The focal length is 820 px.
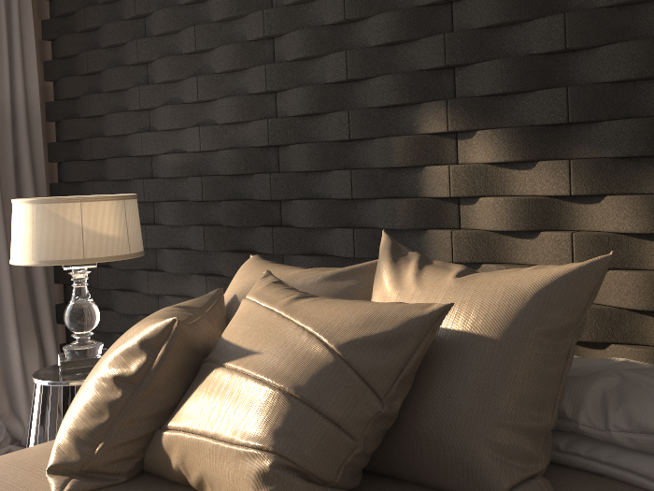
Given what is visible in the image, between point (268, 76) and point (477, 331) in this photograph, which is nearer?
point (477, 331)

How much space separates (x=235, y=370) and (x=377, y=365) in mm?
297

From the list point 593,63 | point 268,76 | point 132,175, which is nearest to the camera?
point 593,63

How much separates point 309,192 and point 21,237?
3.29 ft

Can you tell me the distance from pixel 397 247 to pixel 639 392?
676 mm

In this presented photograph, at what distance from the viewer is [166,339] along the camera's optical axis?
1.79 metres

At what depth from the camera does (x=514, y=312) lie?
1.70 m

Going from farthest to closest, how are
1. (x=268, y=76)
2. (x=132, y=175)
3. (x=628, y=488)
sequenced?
(x=132, y=175) → (x=268, y=76) → (x=628, y=488)

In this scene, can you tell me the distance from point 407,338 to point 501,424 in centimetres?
25

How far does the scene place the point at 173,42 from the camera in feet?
11.2

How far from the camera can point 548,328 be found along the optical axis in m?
1.69

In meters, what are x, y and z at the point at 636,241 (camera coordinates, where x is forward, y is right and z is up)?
(2.12, 0.81, 0.01)

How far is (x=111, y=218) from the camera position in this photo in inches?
115

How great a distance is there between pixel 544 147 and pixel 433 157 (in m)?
0.39

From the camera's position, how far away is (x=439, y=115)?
2482 mm

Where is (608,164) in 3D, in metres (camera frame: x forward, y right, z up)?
(2.14, 0.75, 0.22)

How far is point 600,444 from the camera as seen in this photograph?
1.75 meters

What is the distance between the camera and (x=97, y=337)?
398 centimetres

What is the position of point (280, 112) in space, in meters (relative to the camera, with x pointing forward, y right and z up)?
(3.01, -0.17, 0.49)

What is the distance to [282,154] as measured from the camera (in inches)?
119

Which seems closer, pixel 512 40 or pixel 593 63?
pixel 593 63

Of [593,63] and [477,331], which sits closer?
[477,331]

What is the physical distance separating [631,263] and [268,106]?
1482mm
